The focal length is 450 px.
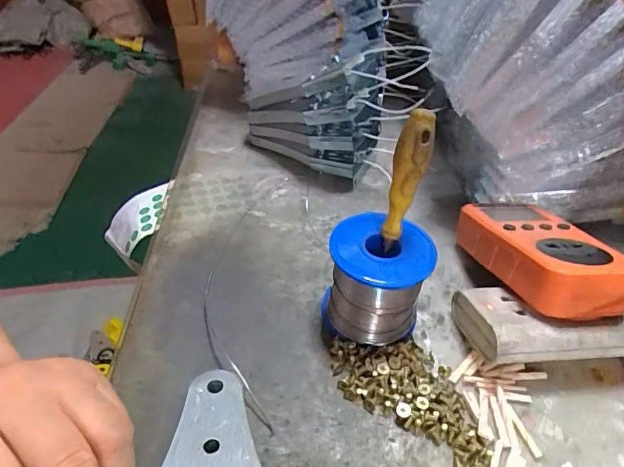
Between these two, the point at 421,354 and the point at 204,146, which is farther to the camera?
the point at 204,146

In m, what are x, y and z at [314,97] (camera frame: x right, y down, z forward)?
(0.003, -0.123, 0.409)

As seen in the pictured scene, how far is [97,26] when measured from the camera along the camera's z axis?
2370 mm

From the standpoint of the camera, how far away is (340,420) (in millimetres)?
258

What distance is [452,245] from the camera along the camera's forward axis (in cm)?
37.9

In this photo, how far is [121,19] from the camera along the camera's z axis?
7.714 ft

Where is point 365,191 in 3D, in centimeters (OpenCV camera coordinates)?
(5.1, -4.1, 43.2)

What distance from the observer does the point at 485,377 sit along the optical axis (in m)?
0.28

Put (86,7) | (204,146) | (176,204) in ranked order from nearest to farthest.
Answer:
(176,204) < (204,146) < (86,7)

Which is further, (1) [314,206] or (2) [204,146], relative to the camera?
(2) [204,146]

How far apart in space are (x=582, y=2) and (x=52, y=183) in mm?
1696

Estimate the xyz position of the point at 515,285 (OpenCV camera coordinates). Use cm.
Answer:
(13.2, 3.4, 29.4)

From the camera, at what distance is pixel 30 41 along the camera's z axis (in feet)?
7.72

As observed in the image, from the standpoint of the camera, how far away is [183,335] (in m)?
0.29

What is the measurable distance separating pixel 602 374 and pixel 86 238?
4.998 ft

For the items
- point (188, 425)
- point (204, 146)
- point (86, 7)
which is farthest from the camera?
point (86, 7)

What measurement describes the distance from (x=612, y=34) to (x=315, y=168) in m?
0.25

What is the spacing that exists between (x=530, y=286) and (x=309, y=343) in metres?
0.14

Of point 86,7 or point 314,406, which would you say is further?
point 86,7

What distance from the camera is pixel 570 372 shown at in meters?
0.30

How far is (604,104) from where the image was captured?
0.34 meters

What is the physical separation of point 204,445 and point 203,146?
31.6 centimetres

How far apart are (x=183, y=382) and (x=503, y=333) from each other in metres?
0.19
